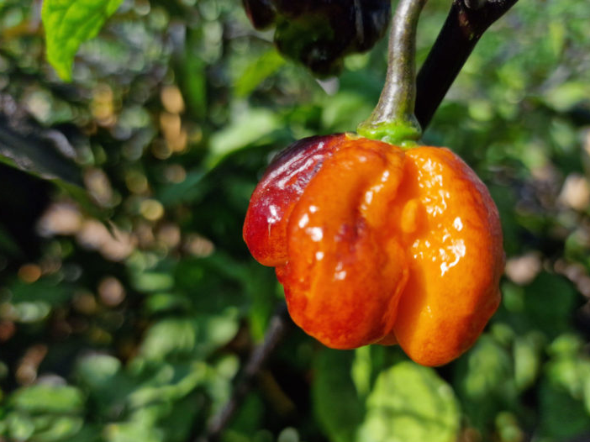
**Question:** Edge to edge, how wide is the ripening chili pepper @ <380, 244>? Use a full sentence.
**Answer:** The real-world width of the ripening chili pepper @ <380, 244> is close to 0.041 metres.

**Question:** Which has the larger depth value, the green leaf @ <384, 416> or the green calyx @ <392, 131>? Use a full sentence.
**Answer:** Between the green leaf @ <384, 416> and the green calyx @ <392, 131>, the greater distance from the camera belongs to the green leaf.

